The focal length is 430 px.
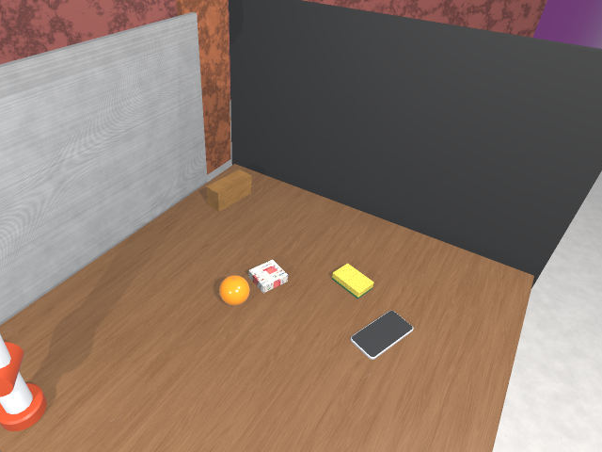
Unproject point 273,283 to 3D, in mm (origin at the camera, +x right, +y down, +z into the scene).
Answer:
(-74, 154, 1151)

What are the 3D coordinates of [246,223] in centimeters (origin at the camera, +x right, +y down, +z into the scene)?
(-17.3, -0.8, 137.4)

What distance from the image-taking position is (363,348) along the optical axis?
1028 millimetres

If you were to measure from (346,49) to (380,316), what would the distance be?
2.392 ft

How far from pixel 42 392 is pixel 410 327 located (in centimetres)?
84.0

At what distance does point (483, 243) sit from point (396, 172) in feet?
1.061

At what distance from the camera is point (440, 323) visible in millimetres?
1122

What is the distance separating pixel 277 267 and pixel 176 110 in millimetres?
712

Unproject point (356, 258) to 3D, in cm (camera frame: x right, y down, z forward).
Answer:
(16.0, 9.5, 128.7)

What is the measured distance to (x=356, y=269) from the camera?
1.211m

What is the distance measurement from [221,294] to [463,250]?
0.751 metres

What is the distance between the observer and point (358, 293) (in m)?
1.148

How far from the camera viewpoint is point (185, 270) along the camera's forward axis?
46.72 inches

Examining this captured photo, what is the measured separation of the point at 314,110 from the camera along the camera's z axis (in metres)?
1.365

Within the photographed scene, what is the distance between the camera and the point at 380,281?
1.222m

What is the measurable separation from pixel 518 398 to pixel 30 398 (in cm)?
180.4

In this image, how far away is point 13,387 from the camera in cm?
73.5

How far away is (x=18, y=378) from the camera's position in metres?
0.767
